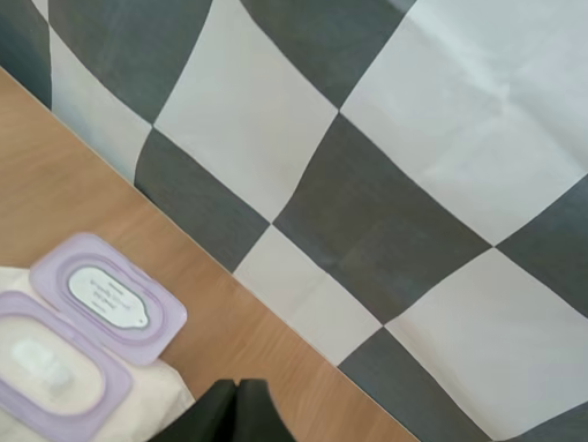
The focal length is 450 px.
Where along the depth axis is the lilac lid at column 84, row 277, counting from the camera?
340 millimeters
